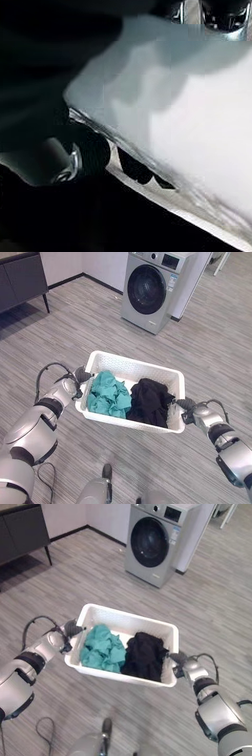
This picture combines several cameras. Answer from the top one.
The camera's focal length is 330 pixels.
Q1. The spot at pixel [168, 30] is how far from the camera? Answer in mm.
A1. about 67 millimetres

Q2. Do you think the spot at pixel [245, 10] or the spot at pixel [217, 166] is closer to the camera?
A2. the spot at pixel [217, 166]

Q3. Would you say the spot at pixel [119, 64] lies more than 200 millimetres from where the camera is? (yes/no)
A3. no

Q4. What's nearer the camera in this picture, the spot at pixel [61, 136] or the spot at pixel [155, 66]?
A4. the spot at pixel [155, 66]

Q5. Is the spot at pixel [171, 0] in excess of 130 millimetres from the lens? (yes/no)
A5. no

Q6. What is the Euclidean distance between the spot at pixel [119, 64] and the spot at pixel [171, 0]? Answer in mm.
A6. about 17 millimetres

